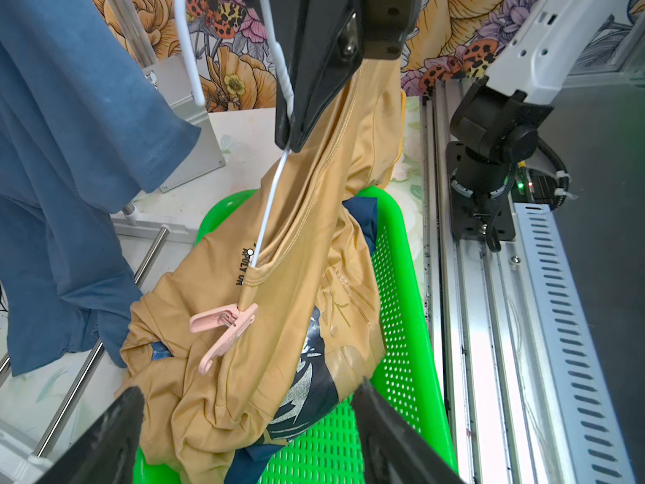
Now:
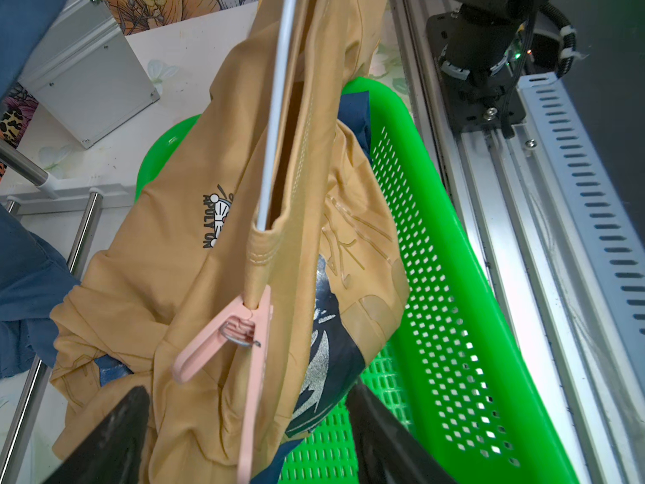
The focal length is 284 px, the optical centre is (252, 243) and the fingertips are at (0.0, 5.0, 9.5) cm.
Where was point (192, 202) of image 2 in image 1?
[234, 251]
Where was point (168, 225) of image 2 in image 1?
[216, 264]
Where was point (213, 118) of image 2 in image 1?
[259, 199]
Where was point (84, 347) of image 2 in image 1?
[147, 333]
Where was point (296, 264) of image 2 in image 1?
[289, 303]
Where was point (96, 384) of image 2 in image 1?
[149, 359]
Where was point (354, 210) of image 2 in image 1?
[351, 282]
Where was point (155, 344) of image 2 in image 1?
[192, 340]
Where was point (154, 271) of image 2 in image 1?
[200, 293]
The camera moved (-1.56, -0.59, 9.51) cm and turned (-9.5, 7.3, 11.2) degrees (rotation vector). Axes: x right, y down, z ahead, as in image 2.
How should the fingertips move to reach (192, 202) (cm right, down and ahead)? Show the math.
Match in image 1: (234, 251)
Lens distortion: small
With the camera's turn undone = (234, 251) rotated by (9.5, -7.3, -11.2) degrees = (194, 211)
Disparity in y = 211 - 202 = 9 px, too small to triangulate
Depth: about 24.3 cm
Right of the camera: about -5.1 cm
Down from the camera: about -3.3 cm
Offset = (right, down, depth) - fingertips = (-5.1, -3.3, 24.3) - (0.0, 5.0, 9.5) = (-5.1, -8.3, 14.8) cm
If I closed now, would that point be between the fingertips? no
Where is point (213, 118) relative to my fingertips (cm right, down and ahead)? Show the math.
Match in image 1: (259, 199)
Lens distortion: small, but non-square pixels can throw off triangulation
Depth: about 24.0 cm
Right of the camera: about -3.2 cm
Down from the camera: about -9.8 cm
Offset = (right, down, depth) - fingertips = (-3.2, -9.8, 24.0) - (0.0, 5.0, 9.5) = (-3.2, -14.8, 14.5) cm
If I closed now, would that point be between the fingertips? no
